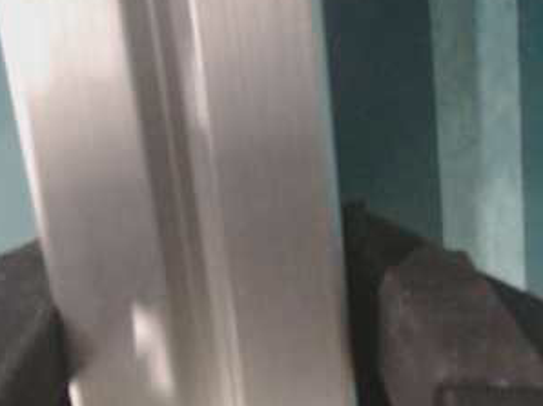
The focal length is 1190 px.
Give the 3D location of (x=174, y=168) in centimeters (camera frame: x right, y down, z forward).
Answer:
(-1.0, -0.4, 12.1)

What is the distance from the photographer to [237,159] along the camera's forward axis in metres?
0.12

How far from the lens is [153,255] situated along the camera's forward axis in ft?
0.39

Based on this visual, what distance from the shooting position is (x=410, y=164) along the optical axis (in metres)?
0.17

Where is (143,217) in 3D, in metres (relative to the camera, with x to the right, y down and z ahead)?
(-0.013, 0.001, 0.118)

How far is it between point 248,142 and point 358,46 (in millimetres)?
52

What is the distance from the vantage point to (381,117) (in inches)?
6.65

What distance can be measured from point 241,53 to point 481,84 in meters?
0.06

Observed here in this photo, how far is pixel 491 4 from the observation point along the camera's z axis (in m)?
0.16

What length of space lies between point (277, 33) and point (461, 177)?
0.07 m

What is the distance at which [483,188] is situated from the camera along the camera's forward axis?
0.17 m

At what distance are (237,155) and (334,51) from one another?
52 mm

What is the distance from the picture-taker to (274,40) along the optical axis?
11.4 cm

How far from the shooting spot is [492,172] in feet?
0.56

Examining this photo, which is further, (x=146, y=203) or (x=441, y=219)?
(x=441, y=219)

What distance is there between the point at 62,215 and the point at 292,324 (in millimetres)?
26

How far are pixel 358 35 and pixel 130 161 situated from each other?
0.189 feet

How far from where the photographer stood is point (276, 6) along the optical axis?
11.3cm

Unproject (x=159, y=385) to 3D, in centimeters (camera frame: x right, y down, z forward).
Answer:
(-1.2, 1.9, 12.4)
